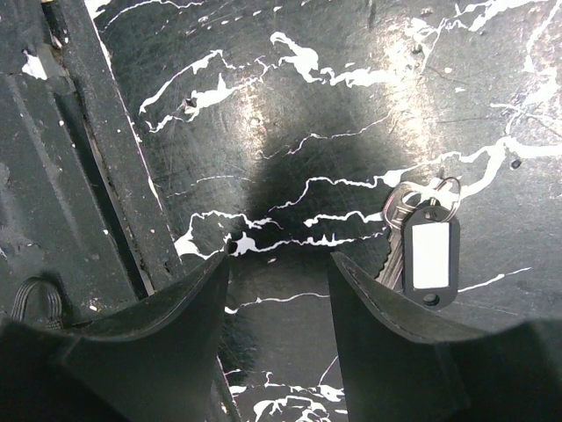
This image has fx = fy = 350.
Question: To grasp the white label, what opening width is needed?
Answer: approx. 0.014m

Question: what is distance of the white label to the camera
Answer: approx. 0.139m

